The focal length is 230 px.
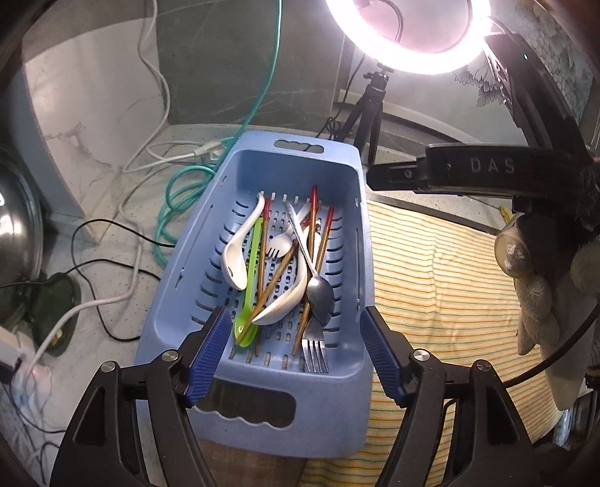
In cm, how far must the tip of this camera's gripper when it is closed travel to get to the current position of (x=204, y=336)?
5.7

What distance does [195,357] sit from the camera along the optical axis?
75 millimetres

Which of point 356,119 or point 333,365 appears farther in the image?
point 356,119

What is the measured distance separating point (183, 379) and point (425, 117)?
1.864ft

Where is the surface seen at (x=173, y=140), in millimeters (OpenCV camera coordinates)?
(-277, -246, 427)

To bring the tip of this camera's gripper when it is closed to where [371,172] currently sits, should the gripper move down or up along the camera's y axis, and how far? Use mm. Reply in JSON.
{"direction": "up", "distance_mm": 86}

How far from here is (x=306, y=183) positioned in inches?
12.77

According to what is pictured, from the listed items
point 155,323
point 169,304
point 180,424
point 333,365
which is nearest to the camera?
point 180,424

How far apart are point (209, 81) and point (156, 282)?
0.377 metres

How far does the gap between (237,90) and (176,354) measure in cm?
45.0

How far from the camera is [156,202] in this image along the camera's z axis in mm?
335

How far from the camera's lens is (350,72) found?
0.346m

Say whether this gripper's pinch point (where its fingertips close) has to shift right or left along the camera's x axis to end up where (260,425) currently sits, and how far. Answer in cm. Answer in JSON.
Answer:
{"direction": "left", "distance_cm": 2.3}

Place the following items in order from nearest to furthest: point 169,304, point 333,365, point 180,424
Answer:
1. point 180,424
2. point 169,304
3. point 333,365

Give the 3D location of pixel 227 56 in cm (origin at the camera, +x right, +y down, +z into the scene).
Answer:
(-12.4, -34.8, 29.5)

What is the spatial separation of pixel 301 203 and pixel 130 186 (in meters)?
0.315

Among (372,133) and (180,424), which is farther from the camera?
(372,133)

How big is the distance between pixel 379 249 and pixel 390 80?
0.356 m

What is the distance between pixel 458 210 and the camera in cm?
41.0

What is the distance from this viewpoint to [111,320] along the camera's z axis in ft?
0.706

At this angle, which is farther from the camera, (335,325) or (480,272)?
(480,272)

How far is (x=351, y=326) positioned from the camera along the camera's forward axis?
0.197m

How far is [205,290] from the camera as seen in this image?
0.791 feet

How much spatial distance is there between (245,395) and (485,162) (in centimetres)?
24.8

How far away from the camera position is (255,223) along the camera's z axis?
0.307 metres

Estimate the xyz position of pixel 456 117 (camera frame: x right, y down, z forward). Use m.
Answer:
(0.363, -0.299, 0.363)

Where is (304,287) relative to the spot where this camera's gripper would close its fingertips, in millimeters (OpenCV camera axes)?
(9, 6, 112)
